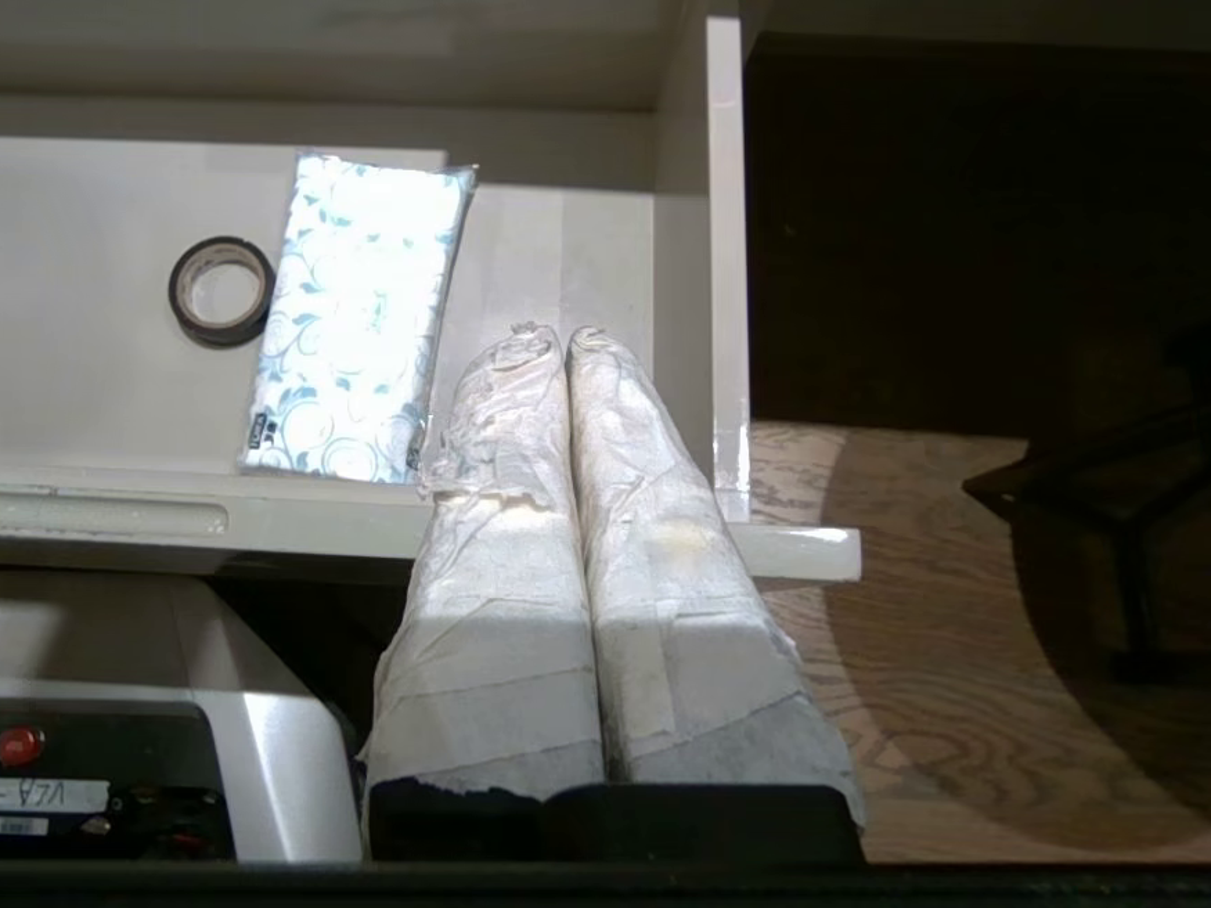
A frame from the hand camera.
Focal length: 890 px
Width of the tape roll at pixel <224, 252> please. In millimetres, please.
About 63 millimetres.

